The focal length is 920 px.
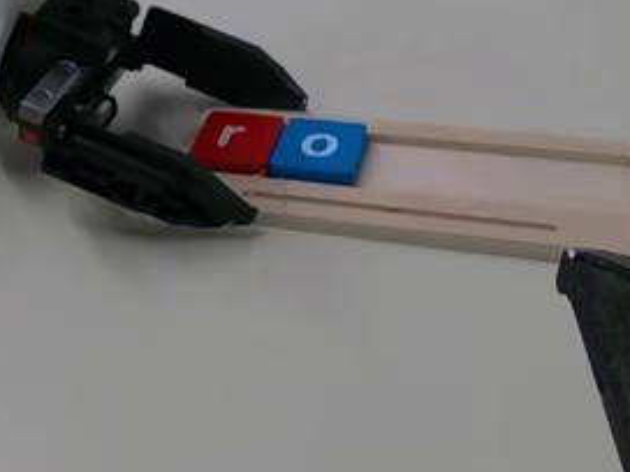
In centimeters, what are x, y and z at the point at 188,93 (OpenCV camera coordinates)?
(-5.4, -6.1, 38.5)

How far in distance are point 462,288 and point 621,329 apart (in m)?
0.206

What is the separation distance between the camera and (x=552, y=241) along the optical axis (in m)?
0.306

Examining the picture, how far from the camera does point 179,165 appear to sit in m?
0.302

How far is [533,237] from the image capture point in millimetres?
309

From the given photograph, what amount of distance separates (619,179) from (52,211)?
208 millimetres

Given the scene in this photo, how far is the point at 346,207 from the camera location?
1.071 feet

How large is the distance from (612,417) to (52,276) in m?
0.256

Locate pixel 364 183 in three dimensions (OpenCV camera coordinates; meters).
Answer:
(0.017, -0.019, 0.342)

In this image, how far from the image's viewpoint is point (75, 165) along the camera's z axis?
0.306 meters

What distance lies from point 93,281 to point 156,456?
0.084 m

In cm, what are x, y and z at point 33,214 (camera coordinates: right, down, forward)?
(-11.1, -0.9, 35.0)

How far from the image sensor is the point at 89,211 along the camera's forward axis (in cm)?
34.8

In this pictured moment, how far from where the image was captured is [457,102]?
0.383 metres

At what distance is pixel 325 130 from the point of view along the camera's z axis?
0.348 metres

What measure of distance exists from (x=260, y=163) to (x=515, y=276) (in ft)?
0.322

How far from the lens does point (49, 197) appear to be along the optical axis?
35.6cm
